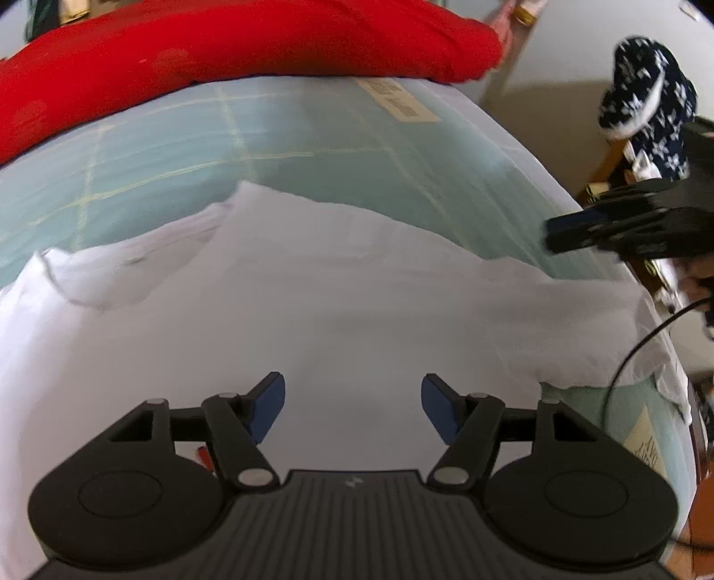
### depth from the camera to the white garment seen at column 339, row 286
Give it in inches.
Approximately 8.2 in.

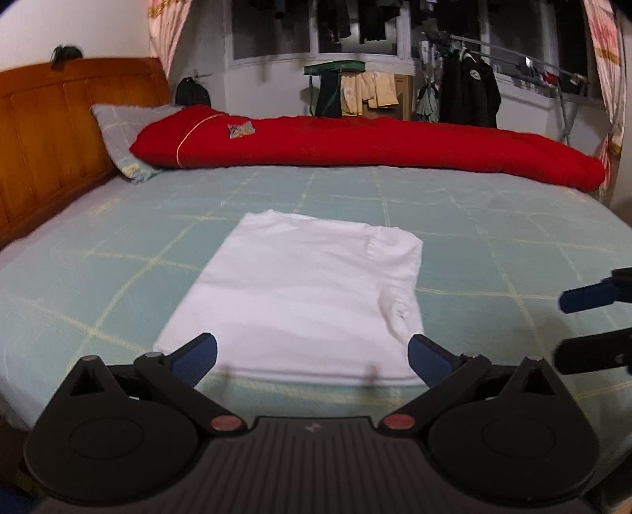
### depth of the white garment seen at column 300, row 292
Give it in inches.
Approximately 12.3 in.

